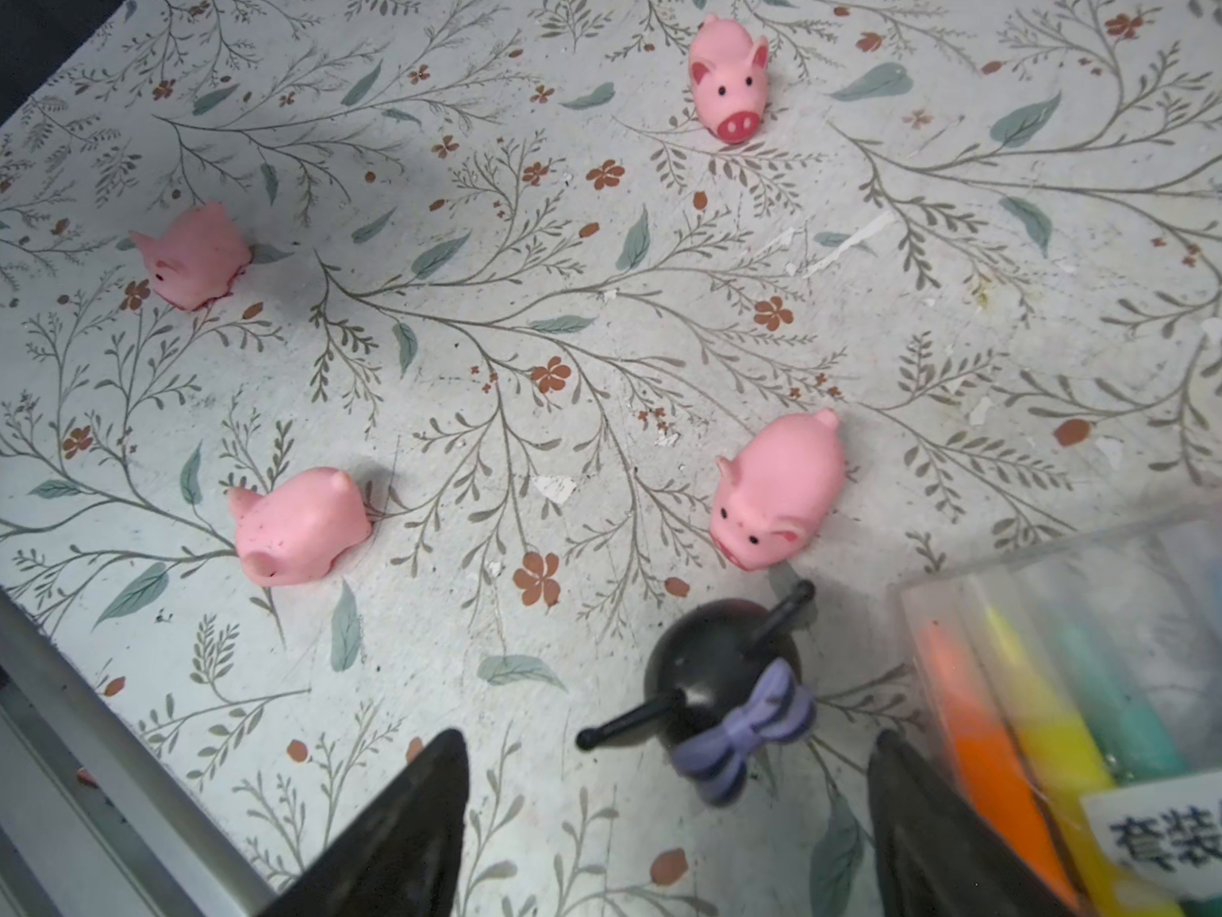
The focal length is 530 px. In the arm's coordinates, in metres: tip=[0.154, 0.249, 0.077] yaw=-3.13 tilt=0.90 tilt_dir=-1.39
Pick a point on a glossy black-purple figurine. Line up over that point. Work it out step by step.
Glossy black-purple figurine: pixel (731, 702)
Where the gripper would land: (678, 752)
Error right in the picture ≈ 0.011 m
Error up in the picture ≈ 0.008 m
Picture right, in the arm's axes = (cos(yaw), sin(yaw)) = (cos(-3.13), sin(-3.13)) = (-1.000, -0.012)
Picture up, in the arm's axes = (-sin(yaw), cos(yaw)) = (0.012, -1.000)
Move = error right × picture right + error up × picture up = 0.011 × (-1.000, -0.012) + 0.008 × (0.012, -1.000) = (-0.011, -0.008) m
Target = tip + move = (0.154, 0.249) + (-0.011, -0.008) = (0.143, 0.241) m
Distance to move = √((-0.011)² + (-0.008)²) = 0.014 m
Lined up before moving (within 0.02 m)? 0.014 < 0.02, so yes
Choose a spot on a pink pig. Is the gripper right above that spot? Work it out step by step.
Pink pig: pixel (784, 477)
Where the gripper would land: (678, 752)
Error right in the picture ≈ 0.027 m
Error up in the picture ≈ 0.064 m
Picture right, in the arm's axes = (cos(yaw), sin(yaw)) = (cos(-3.13), sin(-3.13)) = (-1.000, -0.012)
Picture up, in the arm's axes = (-sin(yaw), cos(yaw)) = (0.012, -1.000)
Move = error right × picture right + error up × picture up = 0.027 × (-1.000, -0.012) + 0.064 × (0.012, -1.000) = (-0.026, -0.064) m
Target = tip + move = (0.154, 0.249) + (-0.026, -0.064) = (0.128, 0.185) m
Distance to move = √((-0.026)² + (-0.064)²) = 0.069 m
Lined up (within 0.02 m)? 0.069 ≥ 0.02, so no
